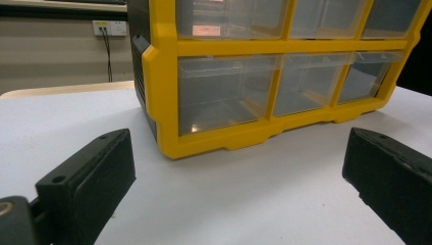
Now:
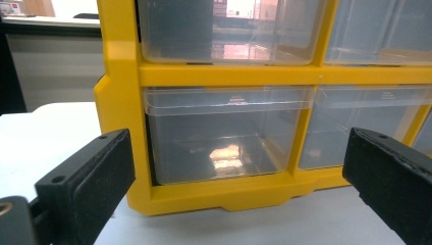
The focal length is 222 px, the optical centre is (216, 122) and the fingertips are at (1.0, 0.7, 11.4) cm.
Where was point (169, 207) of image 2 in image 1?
[190, 150]
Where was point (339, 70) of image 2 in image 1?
[298, 43]
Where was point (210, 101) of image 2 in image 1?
[220, 66]
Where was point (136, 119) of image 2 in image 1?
[173, 80]
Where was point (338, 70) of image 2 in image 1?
[298, 43]
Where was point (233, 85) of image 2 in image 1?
[234, 54]
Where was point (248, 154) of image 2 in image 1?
[234, 111]
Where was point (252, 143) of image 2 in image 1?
[234, 103]
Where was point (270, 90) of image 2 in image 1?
[257, 57]
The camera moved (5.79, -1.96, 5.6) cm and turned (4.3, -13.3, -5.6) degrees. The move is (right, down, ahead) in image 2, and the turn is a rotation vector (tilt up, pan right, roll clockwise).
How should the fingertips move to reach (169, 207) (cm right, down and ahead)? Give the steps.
Match in image 1: (190, 150)
Lens distortion: small
With the camera's turn undone = (190, 150) rotated by (-4.3, 13.3, 5.6) degrees = (238, 167)
Parallax in x = 238 - 169 = 69 px
Pixels from centre = 238 - 216 = 22 px
Depth = (focal length * move right - pixels from centre * move ahead) / parallax = (222 * 5.79 - 22 * 5.6) / 69 = (1285.38 - 123.2) / 69 = 1162.18 / 69 = 16.8 cm
Right of the camera = (x - centre x) * depth / focal length = (169 - 216) * 16.8 / 222 = -3.6 cm
Down from the camera = (y - centre y) * depth / focal length = (207 - 122) * 16.8 / 222 = 6.4 cm
Offset = (right, down, depth) - fingertips = (-3.6, 6.4, 16.8) - (1.0, 0.7, 11.4) = (-4.6, 5.7, 5.4) cm
Between the fingers? no
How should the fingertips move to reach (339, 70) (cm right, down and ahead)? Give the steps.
Match in image 1: (298, 43)
Lens distortion: small
With the camera's turn undone = (298, 43) rotated by (-4.3, 13.3, 5.6) degrees = (368, 64)
Parallax in x = 368 - 339 = 29 px
Pixels from centre = 368 - 216 = 152 px
Depth = (focal length * move right - pixels from centre * move ahead) / parallax = (222 * 5.79 - 152 * 5.6) / 29 = (1285.38 - 851.2) / 29 = 434.18 / 29 = 15.0 cm
Right of the camera = (x - centre x) * depth / focal length = (339 - 216) * 15.0 / 222 = 8.3 cm
Down from the camera = (y - centre y) * depth / focal length = (70 - 122) * 15.0 / 222 = -3.5 cm
Offset = (right, down, depth) - fingertips = (8.3, -3.5, 15.0) - (1.0, 0.7, 11.4) = (7.3, -4.2, 3.6) cm
Between the fingers? no
